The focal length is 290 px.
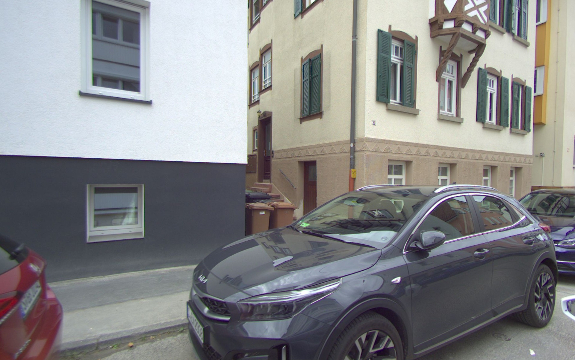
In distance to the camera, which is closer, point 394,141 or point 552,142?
point 394,141

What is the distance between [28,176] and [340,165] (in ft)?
19.9

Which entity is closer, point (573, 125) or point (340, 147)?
point (340, 147)

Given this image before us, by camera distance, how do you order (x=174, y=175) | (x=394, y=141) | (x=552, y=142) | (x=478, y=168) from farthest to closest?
1. (x=552, y=142)
2. (x=478, y=168)
3. (x=394, y=141)
4. (x=174, y=175)

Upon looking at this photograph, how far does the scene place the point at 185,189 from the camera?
4770 mm

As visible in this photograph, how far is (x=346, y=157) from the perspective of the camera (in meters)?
7.45

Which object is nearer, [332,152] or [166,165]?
[166,165]

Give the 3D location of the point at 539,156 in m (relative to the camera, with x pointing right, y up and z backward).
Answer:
(11.66, 1.14, -13.77)

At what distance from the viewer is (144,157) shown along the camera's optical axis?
4414mm

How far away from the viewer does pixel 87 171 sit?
4088 millimetres

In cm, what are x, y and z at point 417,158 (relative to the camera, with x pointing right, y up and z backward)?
(350, 62, -805)

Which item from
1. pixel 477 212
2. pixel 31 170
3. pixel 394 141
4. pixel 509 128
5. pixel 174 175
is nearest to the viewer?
pixel 477 212

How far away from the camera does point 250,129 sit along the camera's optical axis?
12709 mm

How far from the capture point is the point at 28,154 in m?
3.73

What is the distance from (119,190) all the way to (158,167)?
104 cm

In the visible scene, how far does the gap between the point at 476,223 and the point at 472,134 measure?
26.2 feet

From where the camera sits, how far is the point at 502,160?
1061 cm

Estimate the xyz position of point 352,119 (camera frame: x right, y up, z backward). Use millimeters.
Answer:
(1547, 1468, -7236)

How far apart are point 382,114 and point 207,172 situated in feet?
15.1

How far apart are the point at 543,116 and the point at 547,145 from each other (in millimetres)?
1289

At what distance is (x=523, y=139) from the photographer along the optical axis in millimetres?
11447

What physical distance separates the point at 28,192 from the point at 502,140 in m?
13.0

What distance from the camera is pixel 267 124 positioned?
1216cm
